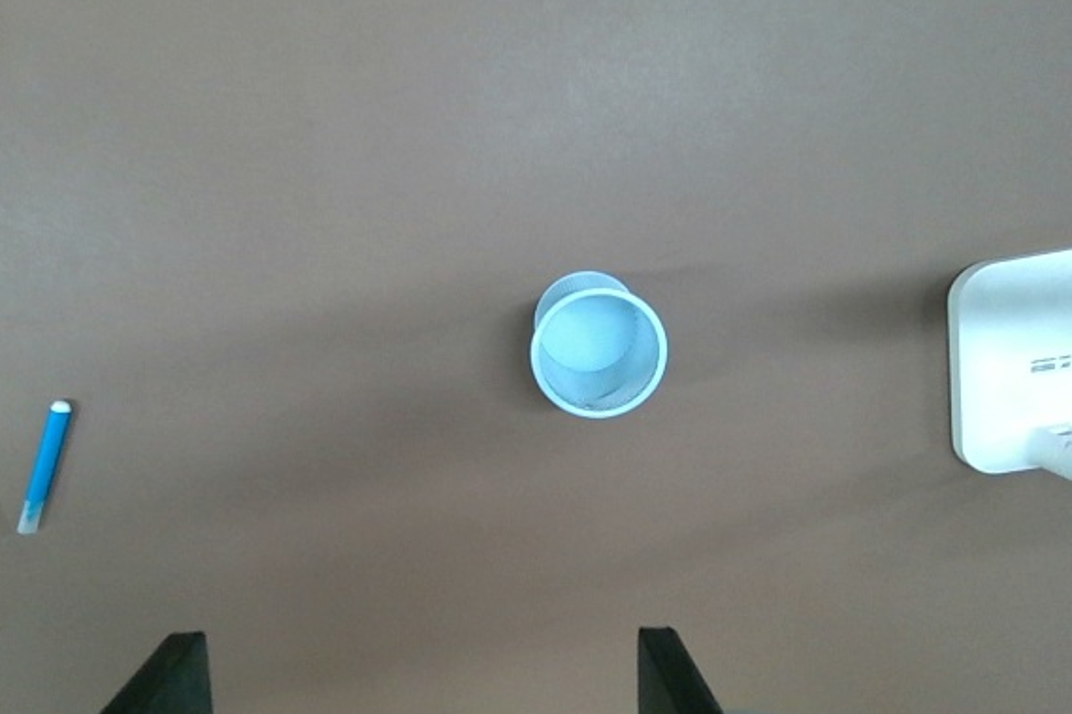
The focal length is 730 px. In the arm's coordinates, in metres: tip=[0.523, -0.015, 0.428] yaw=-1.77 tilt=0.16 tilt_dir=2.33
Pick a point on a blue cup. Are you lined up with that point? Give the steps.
Blue cup: at (601, 347)
Where the gripper would land: (505, 318)
Gap right in the image ≈ 0.077 m
Gap up in the image ≈ -0.022 m
Image right, in the arm's axes = (cos(yaw), sin(yaw)) = (cos(-1.77), sin(-1.77)) = (-0.198, -0.980)
Image up, in the arm's axes = (-sin(yaw), cos(yaw)) = (0.980, -0.198)
Move = gap right · image right + gap up · image up = 0.077 · (-0.198, -0.980) + (-0.022) · (0.980, -0.198) = (-0.037, -0.071) m
Target = tip + move = (0.523, -0.015) + (-0.037, -0.071) = (0.486, -0.086) m
Distance to move = √((-0.037)² + (-0.071)²) = 0.080 m
Lined up (within 0.02 m)? 0.080 ≥ 0.02, so no
